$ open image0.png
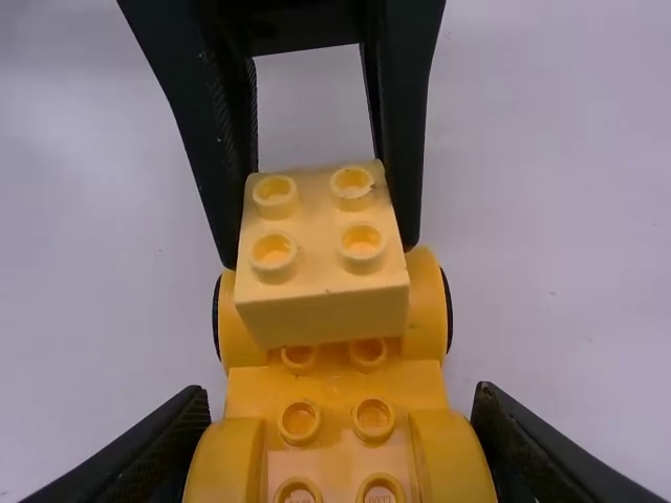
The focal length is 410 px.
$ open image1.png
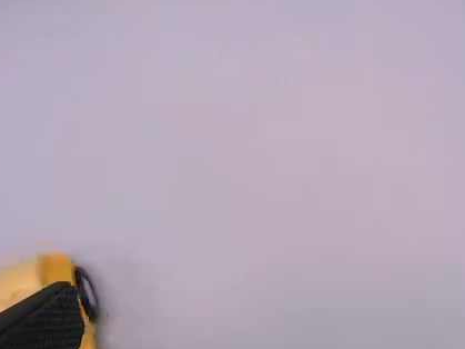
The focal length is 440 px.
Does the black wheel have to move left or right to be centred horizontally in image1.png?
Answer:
Right.
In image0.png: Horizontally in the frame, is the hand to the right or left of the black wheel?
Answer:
Left.
